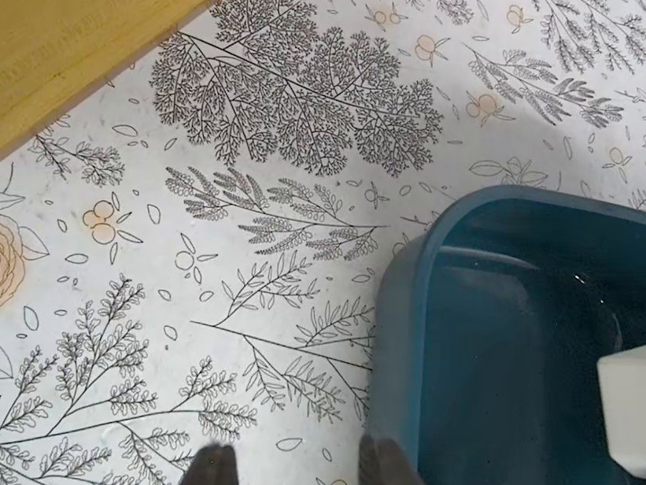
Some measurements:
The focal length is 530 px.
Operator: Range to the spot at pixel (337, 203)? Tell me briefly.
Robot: The camera is 10.4 inches from the spot at pixel (337, 203).
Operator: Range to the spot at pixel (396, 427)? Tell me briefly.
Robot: The camera is 7.9 inches from the spot at pixel (396, 427).
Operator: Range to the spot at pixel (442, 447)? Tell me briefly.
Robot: The camera is 10.4 inches from the spot at pixel (442, 447).
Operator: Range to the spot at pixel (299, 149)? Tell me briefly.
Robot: The camera is 10.3 inches from the spot at pixel (299, 149).
